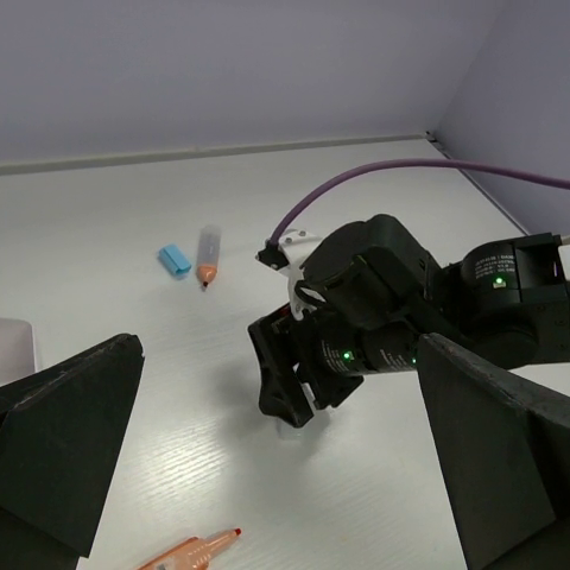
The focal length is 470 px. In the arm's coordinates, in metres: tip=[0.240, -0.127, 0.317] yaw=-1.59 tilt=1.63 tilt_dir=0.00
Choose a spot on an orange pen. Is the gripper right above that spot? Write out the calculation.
Orange pen: pixel (211, 545)
Spot straight below the gripper: (189, 563)
Offset right in the picture ≈ 0.016 m
Offset up in the picture ≈ 0.012 m
Picture right, in the arm's axes = (cos(yaw), sin(yaw)) = (cos(-1.59), sin(-1.59)) = (-0.019, -1.000)
Picture up, in the arm's axes = (-sin(yaw), cos(yaw)) = (1.000, -0.019)
Move = offset right × picture right + offset up × picture up = 0.016 × (-0.019, -1.000) + 0.012 × (1.000, -0.019) = (0.012, -0.016) m
New position = tip + move = (0.240, -0.127) + (0.012, -0.016) = (0.252, -0.143) m
Distance to move = √(0.012² + (-0.016)²) = 0.02000 m
Lined up (within 0.02 m)? 0.02000 ≥ 0.02, so no
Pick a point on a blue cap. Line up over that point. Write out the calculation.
Blue cap: pixel (175, 260)
Spot straight below the gripper: (189, 563)
Offset right in the picture ≈ -0.065 m
Offset up in the picture ≈ 0.311 m
Picture right, in the arm's axes = (cos(yaw), sin(yaw)) = (cos(-1.59), sin(-1.59)) = (-0.019, -1.000)
Picture up, in the arm's axes = (-sin(yaw), cos(yaw)) = (1.000, -0.019)
Move = offset right × picture right + offset up × picture up = -0.065 × (-0.019, -1.000) + 0.311 × (1.000, -0.019) = (0.312, 0.059) m
New position = tip + move = (0.240, -0.127) + (0.312, 0.059) = (0.552, -0.068) m
Distance to move = √(0.312² + 0.059²) = 0.318 m
Lined up already (within 0.02 m)? 0.318 ≥ 0.02, so no
